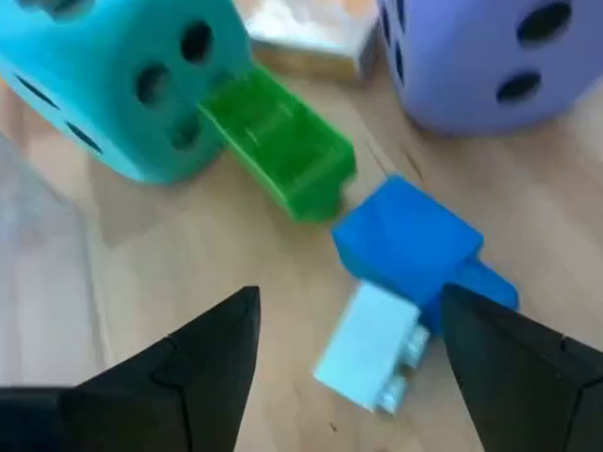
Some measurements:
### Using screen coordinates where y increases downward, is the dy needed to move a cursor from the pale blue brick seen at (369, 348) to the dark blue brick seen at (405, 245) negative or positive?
negative

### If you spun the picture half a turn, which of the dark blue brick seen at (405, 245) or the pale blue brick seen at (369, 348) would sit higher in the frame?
the pale blue brick

